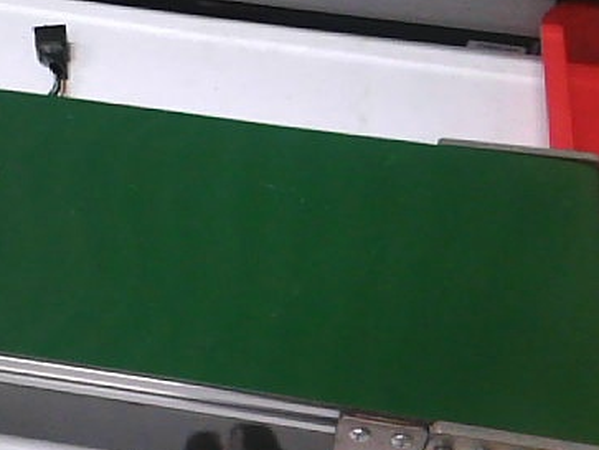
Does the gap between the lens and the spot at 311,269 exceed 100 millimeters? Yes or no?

yes

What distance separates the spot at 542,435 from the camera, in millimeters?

I'd estimate 299 millimeters.

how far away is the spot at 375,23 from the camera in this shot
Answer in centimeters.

That's 56.3 centimeters.

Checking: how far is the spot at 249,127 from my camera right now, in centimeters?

39.5 centimeters or so.

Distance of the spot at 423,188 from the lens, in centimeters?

Roughly 37.7 centimeters from the viewpoint.

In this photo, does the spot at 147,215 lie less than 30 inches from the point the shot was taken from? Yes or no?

yes

